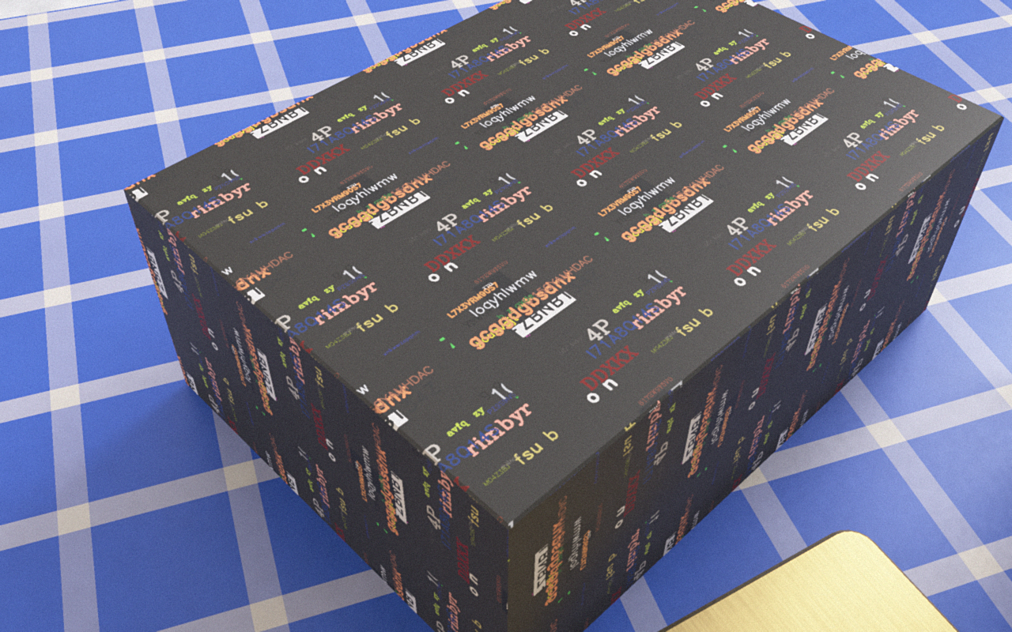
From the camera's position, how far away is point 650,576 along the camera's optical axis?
1.109 feet

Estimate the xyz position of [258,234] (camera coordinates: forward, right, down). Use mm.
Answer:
(311, -71, -24)

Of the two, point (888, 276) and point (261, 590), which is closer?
point (261, 590)

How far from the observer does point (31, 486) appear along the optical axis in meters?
0.36

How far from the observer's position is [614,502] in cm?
28.4

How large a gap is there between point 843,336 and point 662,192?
8.4 cm

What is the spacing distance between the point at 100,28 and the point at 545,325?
0.38 m

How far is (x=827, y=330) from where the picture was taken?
0.34 m

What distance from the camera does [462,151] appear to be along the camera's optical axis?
33.9cm

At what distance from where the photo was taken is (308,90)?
1.711 feet

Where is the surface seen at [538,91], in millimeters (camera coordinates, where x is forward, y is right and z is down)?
(362, 11, -76)

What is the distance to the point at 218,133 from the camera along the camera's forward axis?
1.632ft

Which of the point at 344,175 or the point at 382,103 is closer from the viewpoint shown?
the point at 344,175

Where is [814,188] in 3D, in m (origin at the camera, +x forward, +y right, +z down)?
(0.327, 0.094, -0.039)

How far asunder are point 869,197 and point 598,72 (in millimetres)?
102

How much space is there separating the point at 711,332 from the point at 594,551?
0.221 feet

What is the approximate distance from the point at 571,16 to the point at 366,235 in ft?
0.45

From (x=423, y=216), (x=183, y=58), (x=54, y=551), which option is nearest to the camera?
(x=423, y=216)

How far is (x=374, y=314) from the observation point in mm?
289

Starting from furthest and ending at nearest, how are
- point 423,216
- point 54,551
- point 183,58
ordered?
point 183,58 → point 54,551 → point 423,216

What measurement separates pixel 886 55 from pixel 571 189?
11.60 inches

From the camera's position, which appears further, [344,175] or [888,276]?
[888,276]

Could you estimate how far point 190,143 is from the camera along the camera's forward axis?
49.2 cm
